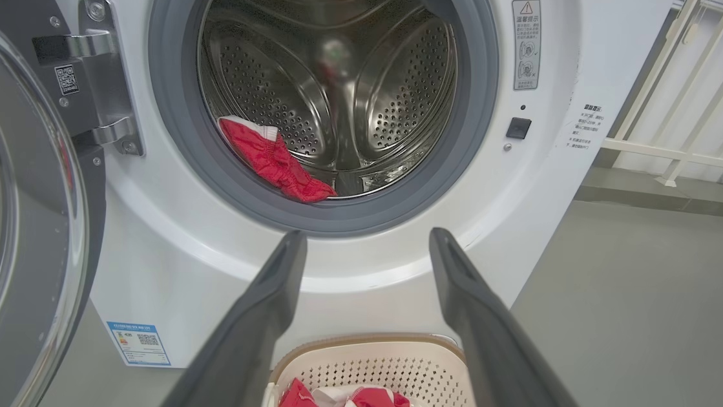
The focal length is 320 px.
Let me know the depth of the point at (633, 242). 102.5 centimetres
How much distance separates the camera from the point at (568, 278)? 84.3 centimetres
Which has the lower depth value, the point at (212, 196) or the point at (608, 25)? the point at (608, 25)
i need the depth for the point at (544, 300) 76.7 centimetres
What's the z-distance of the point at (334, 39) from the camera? 53.6 centimetres
